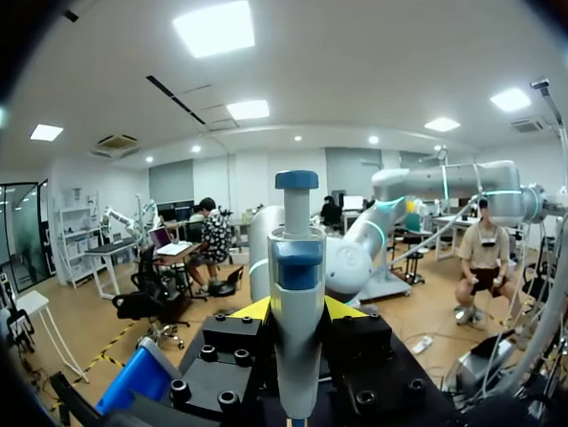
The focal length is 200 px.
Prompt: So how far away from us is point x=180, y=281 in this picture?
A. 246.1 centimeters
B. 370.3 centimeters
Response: A.

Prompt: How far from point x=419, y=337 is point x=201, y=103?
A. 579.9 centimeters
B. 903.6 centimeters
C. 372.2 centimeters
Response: C.

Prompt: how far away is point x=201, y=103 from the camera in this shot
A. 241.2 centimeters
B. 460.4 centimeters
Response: A.

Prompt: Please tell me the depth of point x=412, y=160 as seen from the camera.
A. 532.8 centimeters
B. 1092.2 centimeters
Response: A.

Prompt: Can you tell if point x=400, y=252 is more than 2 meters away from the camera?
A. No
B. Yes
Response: B.

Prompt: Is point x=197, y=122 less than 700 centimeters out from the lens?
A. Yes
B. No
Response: A.

